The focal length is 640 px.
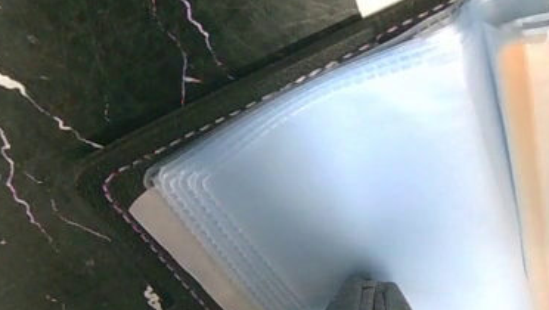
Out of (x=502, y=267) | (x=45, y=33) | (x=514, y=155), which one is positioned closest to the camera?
(x=45, y=33)

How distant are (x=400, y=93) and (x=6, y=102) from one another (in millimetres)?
65

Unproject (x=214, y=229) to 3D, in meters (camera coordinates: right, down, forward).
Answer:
(-0.011, 0.015, 0.127)

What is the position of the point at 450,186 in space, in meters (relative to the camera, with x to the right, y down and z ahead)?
(0.037, 0.007, 0.130)

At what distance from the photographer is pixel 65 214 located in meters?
0.12

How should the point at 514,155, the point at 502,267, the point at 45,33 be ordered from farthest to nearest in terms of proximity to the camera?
the point at 502,267, the point at 514,155, the point at 45,33

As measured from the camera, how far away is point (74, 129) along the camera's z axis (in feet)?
0.38

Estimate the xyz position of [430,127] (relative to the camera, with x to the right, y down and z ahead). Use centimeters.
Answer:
(3.0, -0.5, 12.1)

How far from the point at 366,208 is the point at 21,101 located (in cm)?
6.5

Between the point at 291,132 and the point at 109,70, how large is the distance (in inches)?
1.25

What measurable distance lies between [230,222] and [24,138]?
3.8 cm

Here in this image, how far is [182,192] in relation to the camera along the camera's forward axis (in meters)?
0.12

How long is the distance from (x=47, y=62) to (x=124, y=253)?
42 mm

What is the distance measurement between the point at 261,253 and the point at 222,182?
20 millimetres

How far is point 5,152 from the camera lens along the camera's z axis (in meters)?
0.12

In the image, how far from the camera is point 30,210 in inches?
4.83

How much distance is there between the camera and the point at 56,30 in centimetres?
10.5

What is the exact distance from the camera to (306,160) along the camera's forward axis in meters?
0.12

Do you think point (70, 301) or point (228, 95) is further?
point (70, 301)

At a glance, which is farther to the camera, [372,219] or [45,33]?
[372,219]

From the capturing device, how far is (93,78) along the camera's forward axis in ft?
0.36

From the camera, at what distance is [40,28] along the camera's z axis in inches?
4.12
